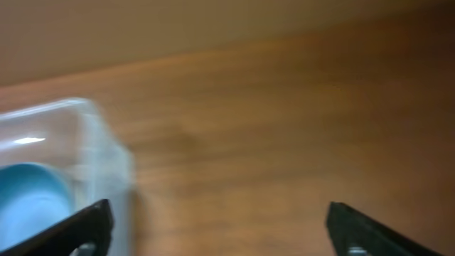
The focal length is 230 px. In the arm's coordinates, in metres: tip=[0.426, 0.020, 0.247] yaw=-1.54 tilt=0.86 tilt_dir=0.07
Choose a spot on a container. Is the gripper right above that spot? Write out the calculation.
Container: at (55, 136)
Going straight down, the gripper lands at: (233, 226)
Error right in the picture ≈ -0.248 m
Error up in the picture ≈ 0.114 m
Picture right, in the arm's axes = (cos(yaw), sin(yaw)) = (cos(-1.54), sin(-1.54)) = (0.031, -1.000)
Picture up, in the arm's axes = (-sin(yaw), cos(yaw)) = (1.000, 0.031)
Move = error right × picture right + error up × picture up = -0.248 × (0.031, -1.000) + 0.114 × (1.000, 0.031) = (0.106, 0.252) m
Target = tip + move = (0.426, 0.020) + (0.106, 0.252) = (0.532, 0.272) m
Distance to move = √(0.106² + 0.252²) = 0.273 m
Lined up (within 0.02 m)? 0.273 ≥ 0.02, so no
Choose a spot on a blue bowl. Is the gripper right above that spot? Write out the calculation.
Blue bowl: at (37, 202)
Going straight down, the gripper lands at: (233, 226)
Error right in the picture ≈ -0.280 m
Error up in the picture ≈ 0.030 m
Picture right, in the arm's axes = (cos(yaw), sin(yaw)) = (cos(-1.54), sin(-1.54)) = (0.031, -1.000)
Picture up, in the arm's axes = (-sin(yaw), cos(yaw)) = (1.000, 0.031)
Move = error right × picture right + error up × picture up = -0.280 × (0.031, -1.000) + 0.030 × (1.000, 0.031) = (0.021, 0.281) m
Target = tip + move = (0.426, 0.020) + (0.021, 0.281) = (0.447, 0.301) m
Distance to move = √(0.021² + 0.281²) = 0.282 m
Lined up (within 0.02 m)? 0.282 ≥ 0.02, so no
